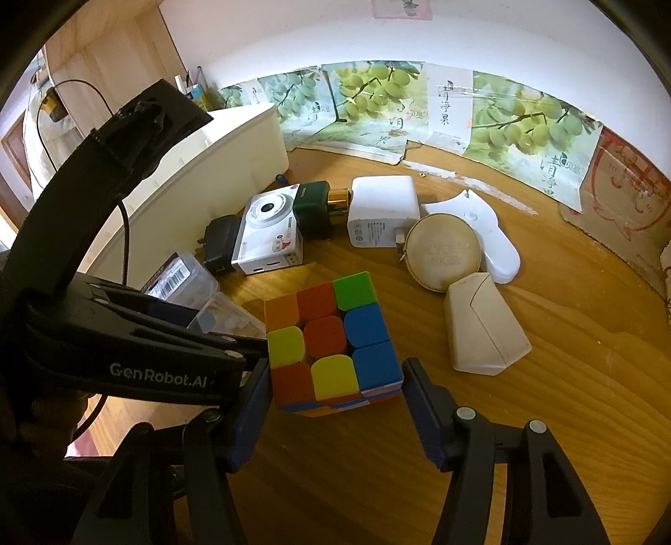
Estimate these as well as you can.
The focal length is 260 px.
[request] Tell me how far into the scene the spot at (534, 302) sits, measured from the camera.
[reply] 5.9 in
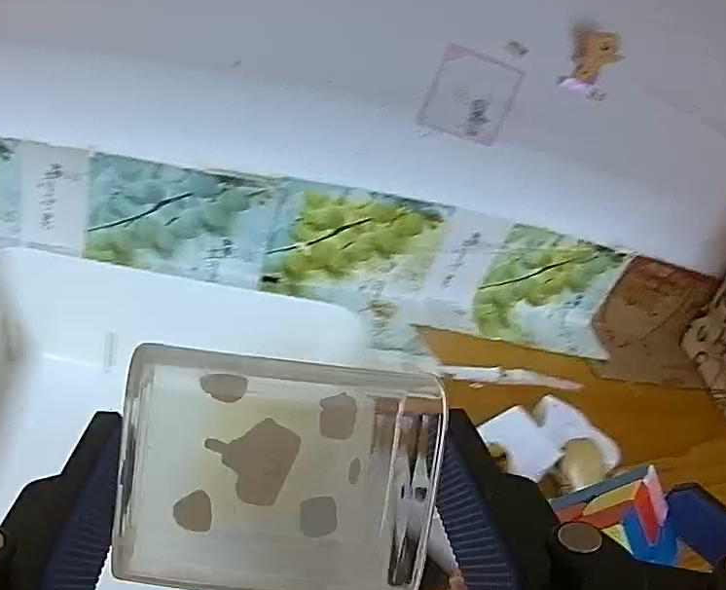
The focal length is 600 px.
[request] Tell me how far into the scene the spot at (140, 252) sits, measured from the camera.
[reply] 19.0 in
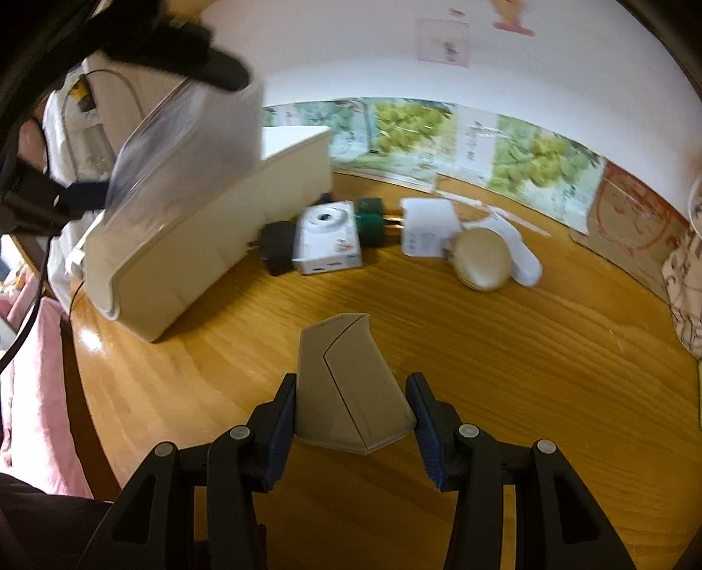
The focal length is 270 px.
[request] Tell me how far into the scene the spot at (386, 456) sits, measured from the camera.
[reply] 5.8 in
